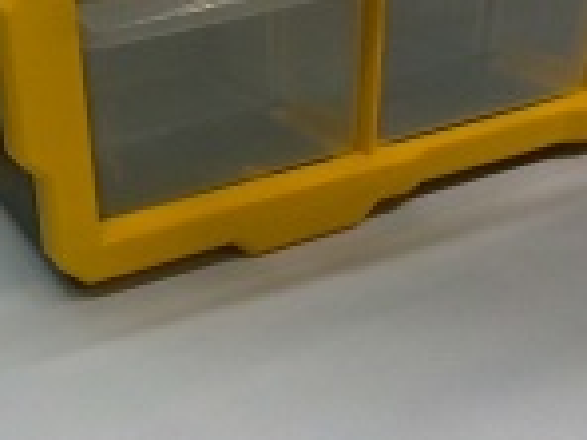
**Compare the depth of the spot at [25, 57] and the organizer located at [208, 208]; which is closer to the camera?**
The spot at [25, 57]

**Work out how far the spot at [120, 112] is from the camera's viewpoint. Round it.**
About 29 cm

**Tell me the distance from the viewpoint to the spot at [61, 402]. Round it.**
About 26 cm

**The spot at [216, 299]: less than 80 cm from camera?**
Yes

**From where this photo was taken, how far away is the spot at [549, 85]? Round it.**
About 41 cm

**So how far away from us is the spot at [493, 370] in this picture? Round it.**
About 28 cm

